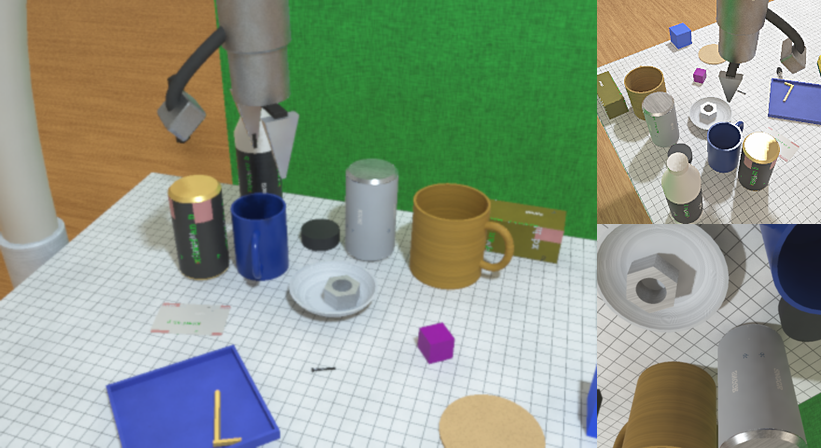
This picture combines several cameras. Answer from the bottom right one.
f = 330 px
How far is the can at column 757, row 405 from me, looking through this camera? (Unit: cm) 23.8 cm from the camera.
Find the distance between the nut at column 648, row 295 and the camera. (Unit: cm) I'd say 27.5 cm.
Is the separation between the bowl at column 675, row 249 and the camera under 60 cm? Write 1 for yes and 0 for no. 1
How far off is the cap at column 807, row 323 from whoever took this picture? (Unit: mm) The cap at column 807, row 323 sits about 286 mm away.
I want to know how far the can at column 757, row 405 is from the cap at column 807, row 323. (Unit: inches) About 3.7 in, straight-line.
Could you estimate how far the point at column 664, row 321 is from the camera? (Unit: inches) I'd estimate 11.5 in.
